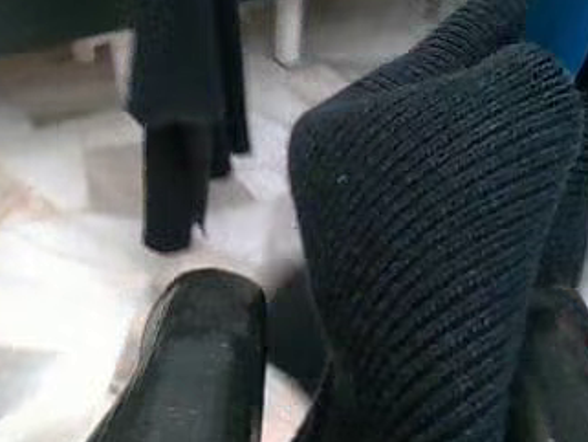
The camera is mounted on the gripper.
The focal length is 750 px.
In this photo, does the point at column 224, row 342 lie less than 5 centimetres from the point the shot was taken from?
no
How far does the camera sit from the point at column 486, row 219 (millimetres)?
65 millimetres
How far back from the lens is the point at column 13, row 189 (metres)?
1.276 metres
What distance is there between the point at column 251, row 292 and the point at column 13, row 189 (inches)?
50.3 inches
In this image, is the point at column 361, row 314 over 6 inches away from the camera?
no
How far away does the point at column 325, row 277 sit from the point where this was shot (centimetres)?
7.2 centimetres
